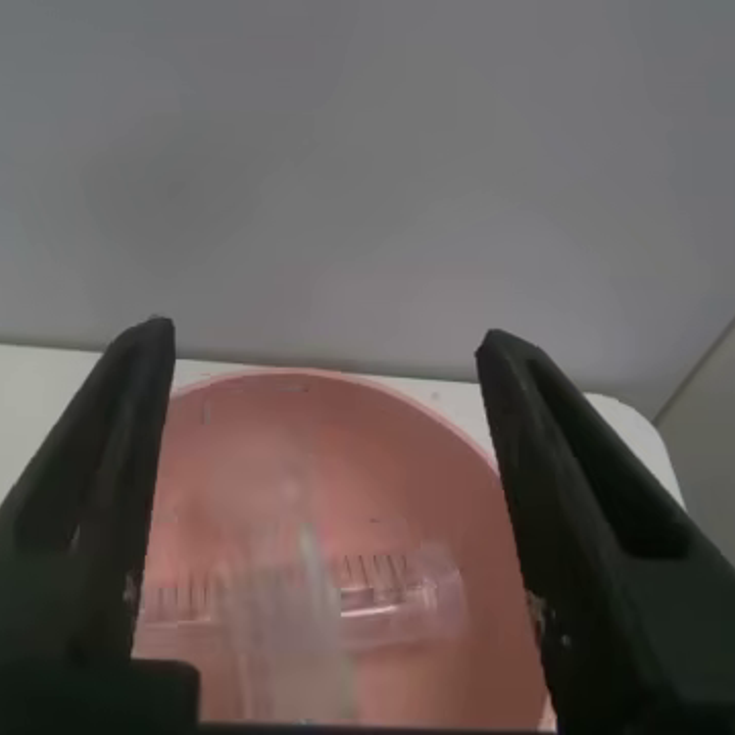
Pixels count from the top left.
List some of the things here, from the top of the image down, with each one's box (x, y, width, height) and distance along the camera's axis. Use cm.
1. pink plate: [137, 370, 408, 361], 24.0 cm
2. clear plastic tube: [139, 543, 326, 108], 22.7 cm

